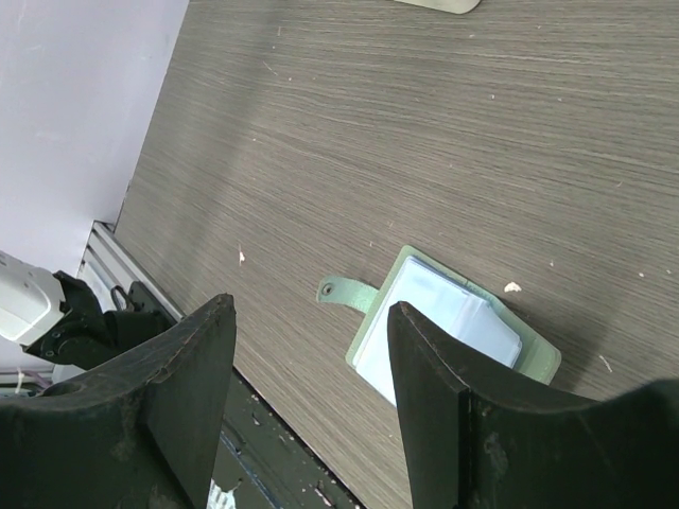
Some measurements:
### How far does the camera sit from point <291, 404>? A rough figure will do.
Roughly 16 in

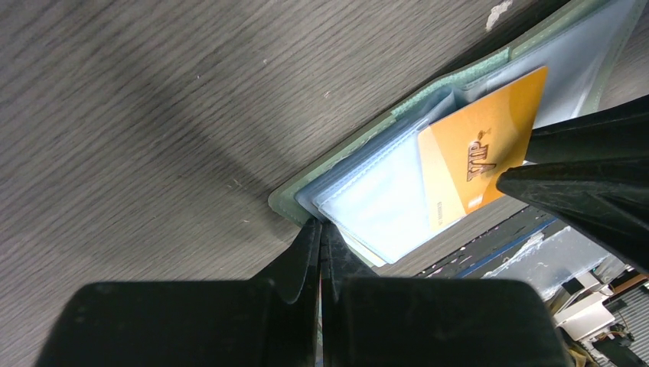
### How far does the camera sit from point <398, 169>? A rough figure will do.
Roughly 5 in

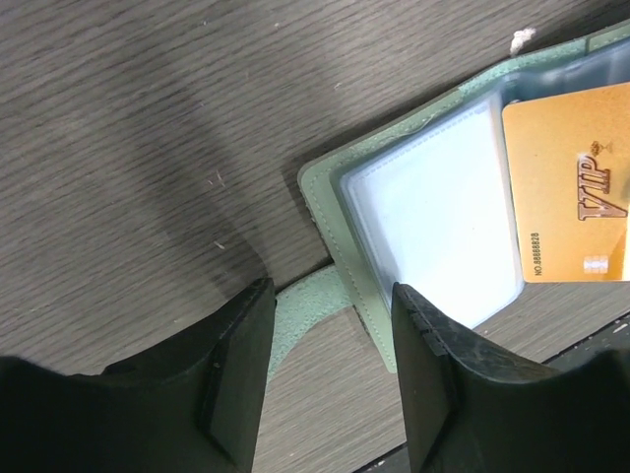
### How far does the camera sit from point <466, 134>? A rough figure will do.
Roughly 5 in

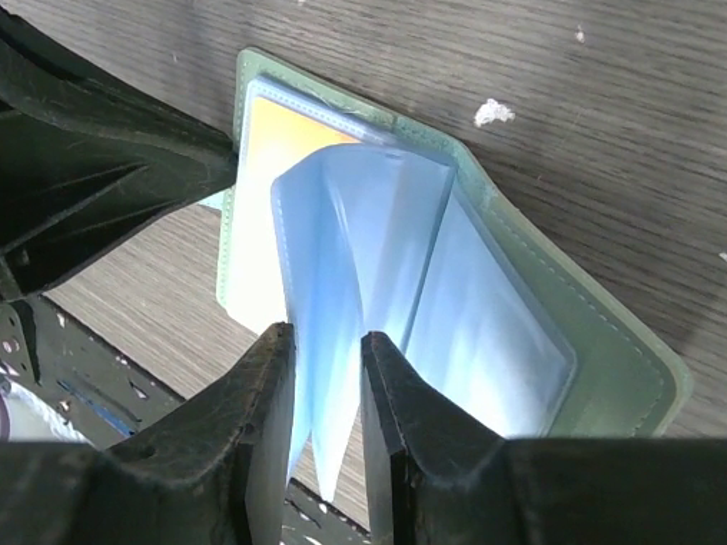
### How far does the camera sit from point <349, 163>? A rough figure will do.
Roughly 6 in

